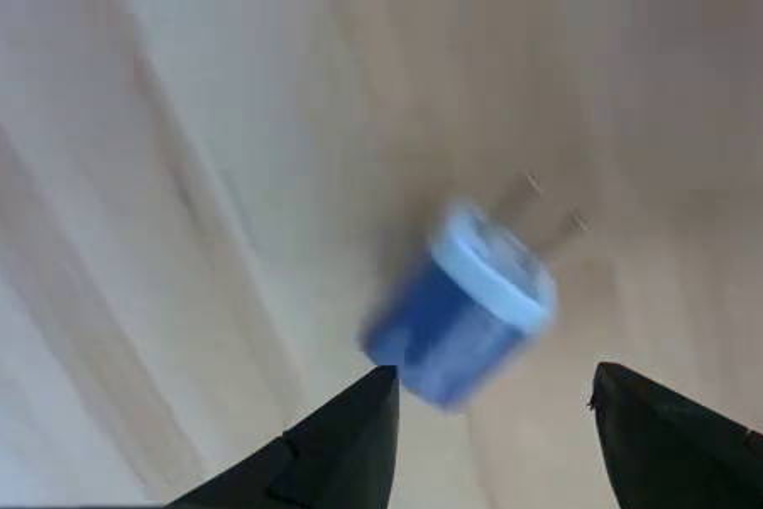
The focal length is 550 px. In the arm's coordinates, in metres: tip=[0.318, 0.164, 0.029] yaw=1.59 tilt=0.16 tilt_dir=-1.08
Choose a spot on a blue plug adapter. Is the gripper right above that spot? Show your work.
Blue plug adapter: at (462, 311)
Where the gripper would land: (513, 368)
Offset right in the picture ≈ -0.011 m
Offset up in the picture ≈ 0.015 m
Picture right, in the arm's axes = (cos(yaw), sin(yaw)) = (cos(1.59), sin(1.59)) = (-0.019, 1.000)
Picture up, in the arm's axes = (-sin(yaw), cos(yaw)) = (-1.000, -0.019)
Move = offset right * picture right + offset up * picture up = -0.011 * (-0.019, 1.000) + 0.015 * (-1.000, -0.019) = (-0.015, -0.011) m
Target = tip + move = (0.318, 0.164) + (-0.015, -0.011) = (0.303, 0.153) m
Length of the move = sqrt((-0.015)^2 + (-0.011)^2) = 0.019 m
Lined up (within 0.02 m)? 0.019 < 0.02, so yes
